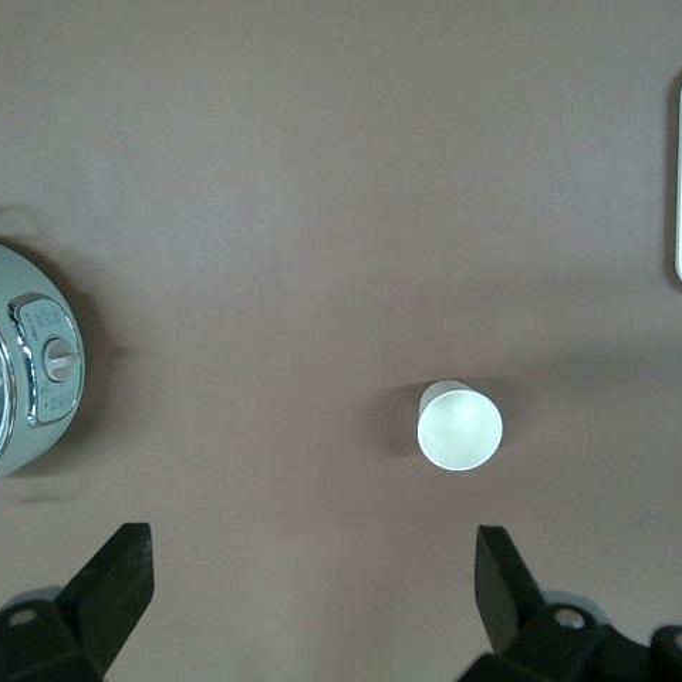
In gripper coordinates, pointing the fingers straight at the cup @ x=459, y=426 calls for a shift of 11.3 centimetres to the right and 4.2 centimetres down.
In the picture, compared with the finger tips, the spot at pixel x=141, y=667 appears lower.
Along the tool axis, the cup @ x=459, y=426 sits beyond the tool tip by 34.3 centimetres.
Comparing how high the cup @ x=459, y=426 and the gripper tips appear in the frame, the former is higher.
